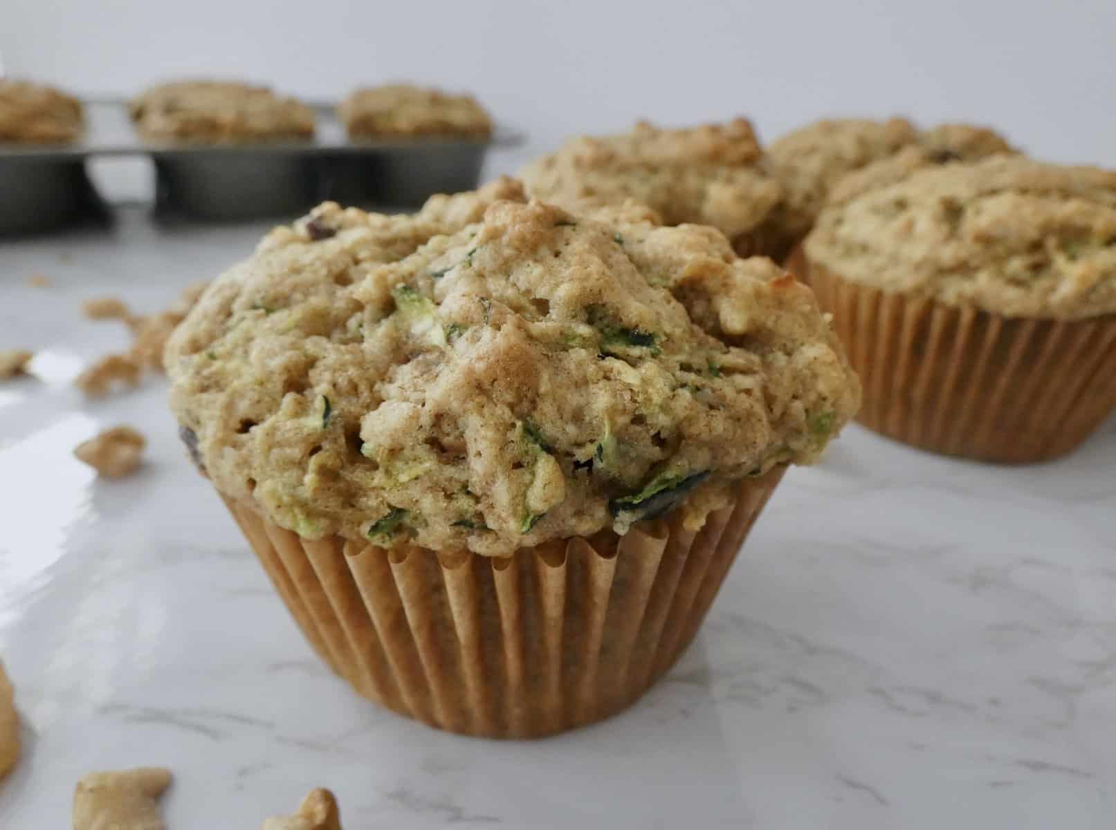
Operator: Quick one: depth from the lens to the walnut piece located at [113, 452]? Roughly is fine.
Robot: 22 cm.
